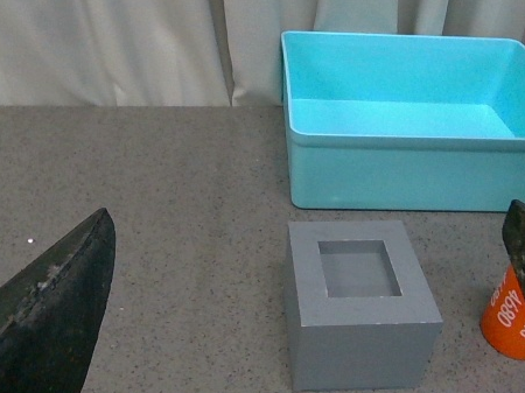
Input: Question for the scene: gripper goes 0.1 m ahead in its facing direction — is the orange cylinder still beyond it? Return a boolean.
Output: true
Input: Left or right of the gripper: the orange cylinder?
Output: right
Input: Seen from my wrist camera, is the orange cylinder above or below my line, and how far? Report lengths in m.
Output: down: 0.227 m
